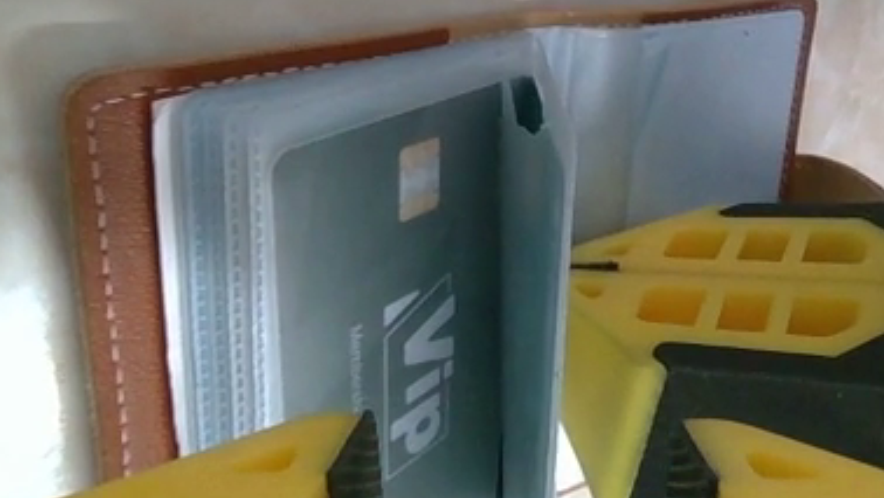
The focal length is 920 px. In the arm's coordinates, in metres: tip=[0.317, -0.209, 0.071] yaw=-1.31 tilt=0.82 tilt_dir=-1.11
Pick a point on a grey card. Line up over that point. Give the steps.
Grey card: at (405, 328)
Where the gripper would land: (280, 307)
Offset right in the image ≈ 0.021 m
Offset up in the image ≈ -0.012 m
Image right, in the arm's axes = (cos(yaw), sin(yaw)) = (cos(-1.31), sin(-1.31)) = (0.258, -0.966)
Image up, in the arm's axes = (-sin(yaw), cos(yaw)) = (0.966, 0.258)
Move = offset right × image right + offset up × image up = 0.021 × (0.258, -0.966) + (-0.012) × (0.966, 0.258) = (-0.006, -0.023) m
Goal = tip + move = (0.317, -0.209) + (-0.006, -0.023) = (0.311, -0.232) m
Distance to move = √((-0.006)² + (-0.023)²) = 0.024 m
Already lined up (within 0.02 m)? 0.024 ≥ 0.02, so no
